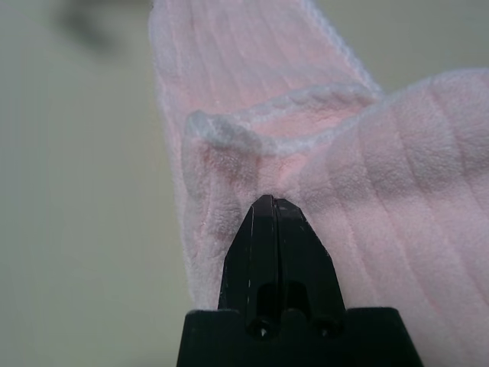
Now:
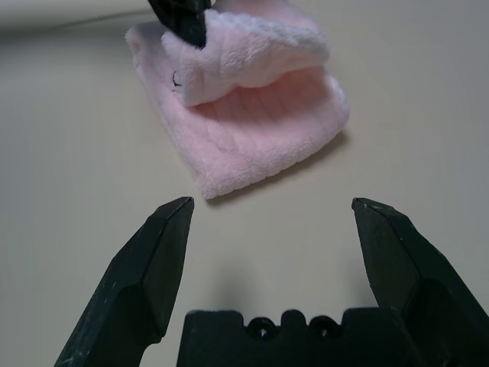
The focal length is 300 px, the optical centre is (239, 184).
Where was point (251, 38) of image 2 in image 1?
moved
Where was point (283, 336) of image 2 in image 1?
on the gripper
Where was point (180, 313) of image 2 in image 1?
out of view
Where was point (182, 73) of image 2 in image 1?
moved
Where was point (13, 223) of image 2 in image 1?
out of view
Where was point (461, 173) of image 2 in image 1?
out of view
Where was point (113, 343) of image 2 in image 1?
on the gripper
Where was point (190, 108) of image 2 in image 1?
moved
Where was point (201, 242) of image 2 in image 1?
out of view
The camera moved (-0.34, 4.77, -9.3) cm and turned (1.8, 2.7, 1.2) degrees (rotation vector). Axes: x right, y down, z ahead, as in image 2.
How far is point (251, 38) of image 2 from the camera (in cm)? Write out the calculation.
In image 1: it moved, so can't triangulate
Depth by eye ~ 17.1 cm
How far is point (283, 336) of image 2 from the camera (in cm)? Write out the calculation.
In image 1: it moves with the camera, so can't triangulate
Depth by eye ~ 6.1 cm
